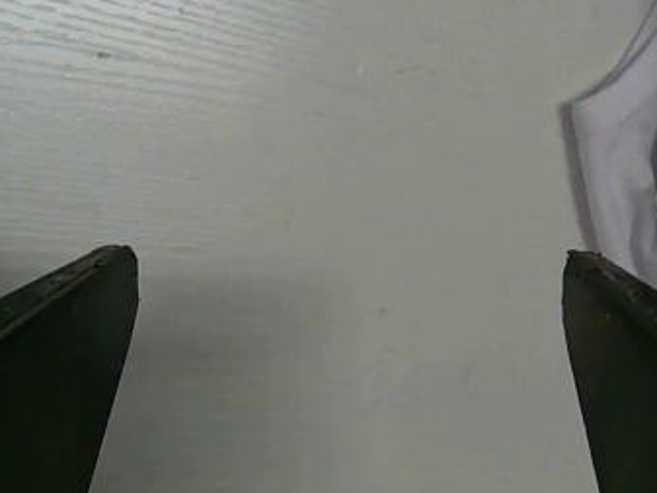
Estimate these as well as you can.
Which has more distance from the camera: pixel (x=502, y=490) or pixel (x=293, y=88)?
pixel (x=502, y=490)
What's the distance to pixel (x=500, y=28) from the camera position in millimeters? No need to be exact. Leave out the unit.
271
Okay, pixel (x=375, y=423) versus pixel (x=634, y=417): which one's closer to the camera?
pixel (x=634, y=417)
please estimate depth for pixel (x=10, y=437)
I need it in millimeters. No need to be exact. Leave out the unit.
106
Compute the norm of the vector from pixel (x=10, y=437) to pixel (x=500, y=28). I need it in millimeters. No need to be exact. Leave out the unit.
222
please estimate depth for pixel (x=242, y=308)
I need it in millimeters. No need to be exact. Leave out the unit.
241
